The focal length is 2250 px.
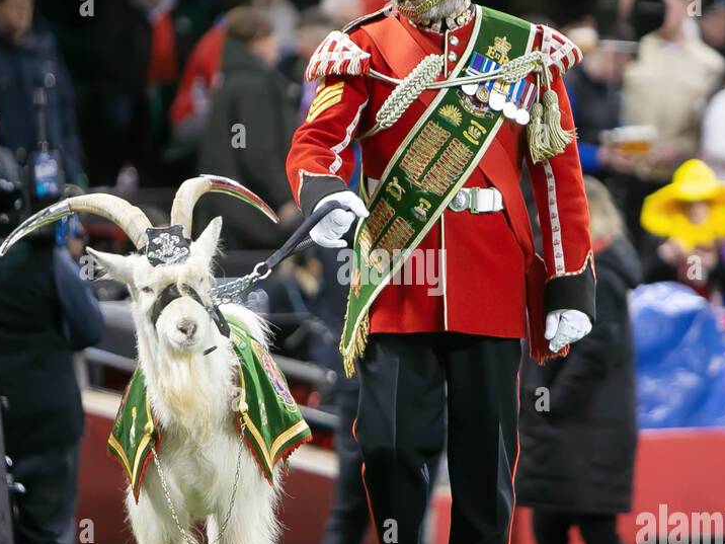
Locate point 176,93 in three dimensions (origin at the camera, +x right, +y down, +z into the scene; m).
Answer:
(-1.24, -1.19, 15.00)

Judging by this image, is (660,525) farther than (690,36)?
No

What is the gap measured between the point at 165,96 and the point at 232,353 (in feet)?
25.9

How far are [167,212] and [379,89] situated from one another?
17.3 ft

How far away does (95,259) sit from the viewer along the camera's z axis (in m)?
7.32

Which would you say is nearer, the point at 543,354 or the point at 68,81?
the point at 543,354

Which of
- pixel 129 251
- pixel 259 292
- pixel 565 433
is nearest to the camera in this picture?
pixel 259 292

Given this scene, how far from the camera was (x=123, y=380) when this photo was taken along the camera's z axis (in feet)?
41.9

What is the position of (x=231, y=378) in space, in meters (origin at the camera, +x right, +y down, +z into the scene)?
(-0.43, 0.35, 7.36)

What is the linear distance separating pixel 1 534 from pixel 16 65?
430 centimetres

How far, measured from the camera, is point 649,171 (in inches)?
549

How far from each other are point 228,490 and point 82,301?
2694 mm

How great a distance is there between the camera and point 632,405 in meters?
10.7

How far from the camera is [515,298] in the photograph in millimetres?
7474

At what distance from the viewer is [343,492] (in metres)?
10.4

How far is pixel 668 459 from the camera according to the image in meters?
11.6

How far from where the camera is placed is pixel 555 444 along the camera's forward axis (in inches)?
415

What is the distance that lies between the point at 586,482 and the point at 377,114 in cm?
356

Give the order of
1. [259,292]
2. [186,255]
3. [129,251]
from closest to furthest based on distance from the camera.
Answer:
[186,255] → [259,292] → [129,251]

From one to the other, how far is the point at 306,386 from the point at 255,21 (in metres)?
2.20

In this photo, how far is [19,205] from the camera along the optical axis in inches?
385

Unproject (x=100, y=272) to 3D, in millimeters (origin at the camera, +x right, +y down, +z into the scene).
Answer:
(-891, 0, 7670)

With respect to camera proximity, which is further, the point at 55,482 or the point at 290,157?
the point at 55,482
